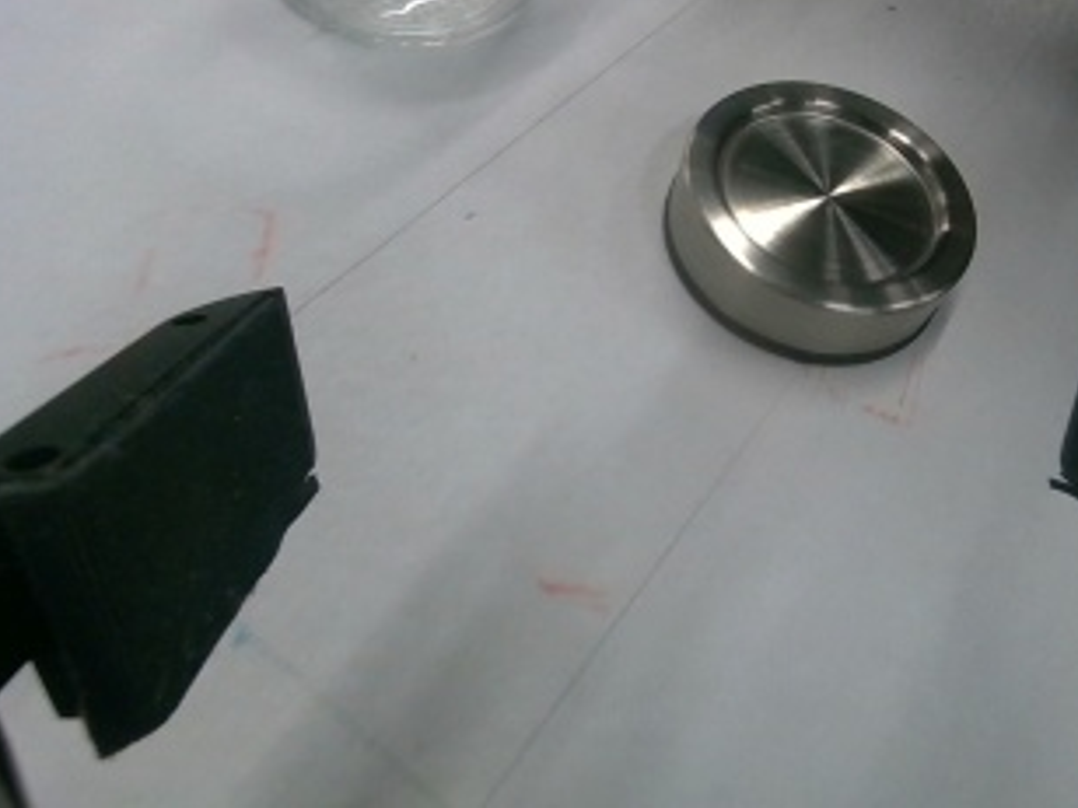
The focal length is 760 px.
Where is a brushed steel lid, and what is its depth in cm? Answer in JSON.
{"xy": [817, 204], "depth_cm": 17.7}
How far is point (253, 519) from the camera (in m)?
0.07
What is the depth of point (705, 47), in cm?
22.5
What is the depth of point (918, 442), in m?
0.17
